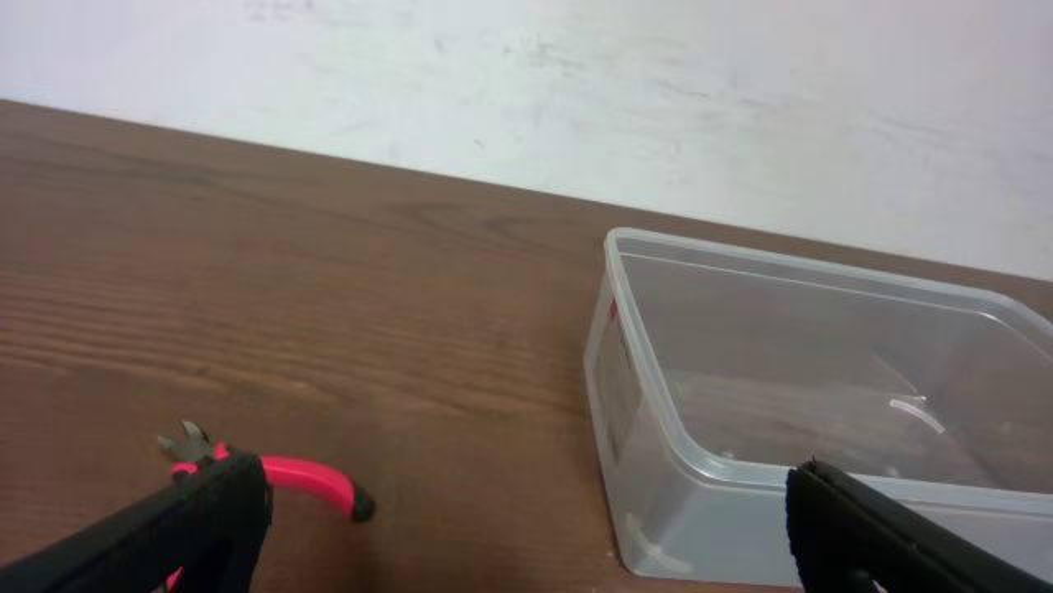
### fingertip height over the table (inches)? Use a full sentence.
The tool tip's height over the table is 6.3 inches.

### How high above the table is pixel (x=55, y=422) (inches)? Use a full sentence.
Relative to the table, the height of pixel (x=55, y=422) is 0.0 inches.

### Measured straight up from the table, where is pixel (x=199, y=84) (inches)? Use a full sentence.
Relative to the table, the height of pixel (x=199, y=84) is 2.0 inches.

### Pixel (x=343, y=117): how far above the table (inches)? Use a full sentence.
Measured up from the table, pixel (x=343, y=117) is at 1.7 inches.

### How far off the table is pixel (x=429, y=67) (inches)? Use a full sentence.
Relative to the table, the height of pixel (x=429, y=67) is 4.2 inches.

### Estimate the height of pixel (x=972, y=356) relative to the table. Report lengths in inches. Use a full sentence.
Measured up from the table, pixel (x=972, y=356) is at 2.7 inches.

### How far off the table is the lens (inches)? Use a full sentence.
The camera is 9.4 inches above the table.

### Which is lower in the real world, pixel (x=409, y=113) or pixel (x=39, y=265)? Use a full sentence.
Of pixel (x=409, y=113) and pixel (x=39, y=265), pixel (x=39, y=265) is lower.

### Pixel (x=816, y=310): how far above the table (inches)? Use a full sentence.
Relative to the table, the height of pixel (x=816, y=310) is 2.8 inches.

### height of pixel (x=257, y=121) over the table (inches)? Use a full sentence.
Relative to the table, the height of pixel (x=257, y=121) is 0.9 inches.

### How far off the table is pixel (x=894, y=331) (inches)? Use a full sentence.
Pixel (x=894, y=331) is 2.6 inches above the table.

